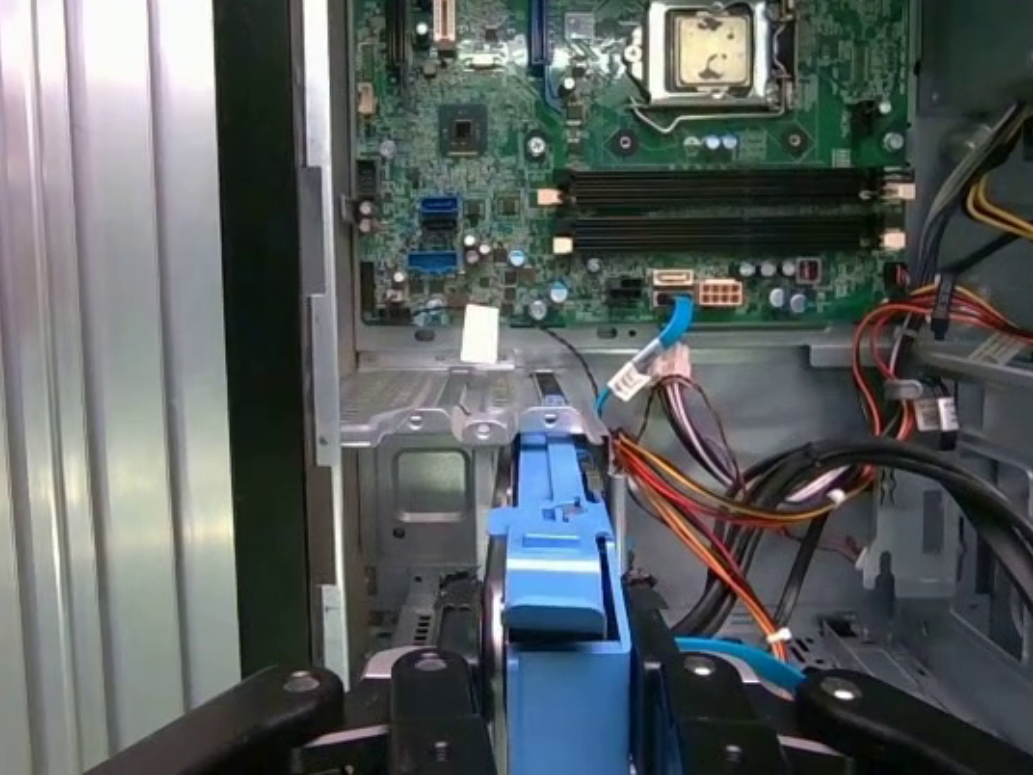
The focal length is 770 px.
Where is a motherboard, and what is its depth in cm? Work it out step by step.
Location: (635, 62)
Endpoints: (355, 87), (910, 87)
Apparent size = 910 - 355 = 555 px
True size ≈ 24.4 cm
Depth = focal length · true size / apparent size = 770 · 24.4 / 555 = 33.9 cm
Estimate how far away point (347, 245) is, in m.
0.333
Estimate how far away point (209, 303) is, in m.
0.364
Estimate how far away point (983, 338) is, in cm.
30.5
